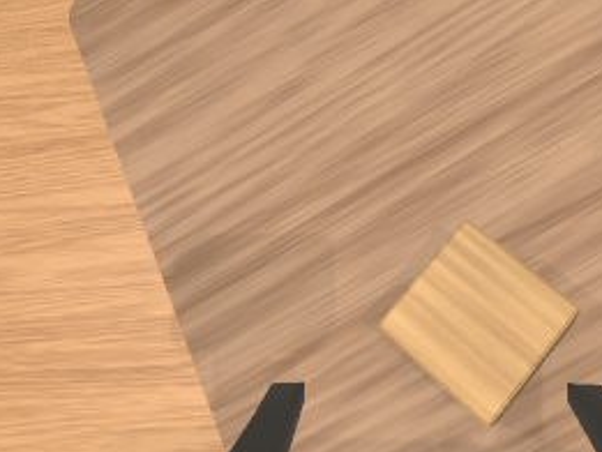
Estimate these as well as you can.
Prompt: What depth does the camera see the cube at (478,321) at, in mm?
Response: 182 mm

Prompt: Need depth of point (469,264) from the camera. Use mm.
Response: 186 mm

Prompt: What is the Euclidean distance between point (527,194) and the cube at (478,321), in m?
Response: 0.062 m

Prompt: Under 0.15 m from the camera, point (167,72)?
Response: no

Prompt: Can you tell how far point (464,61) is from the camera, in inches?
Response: 9.5 in

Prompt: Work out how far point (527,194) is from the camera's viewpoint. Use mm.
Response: 224 mm

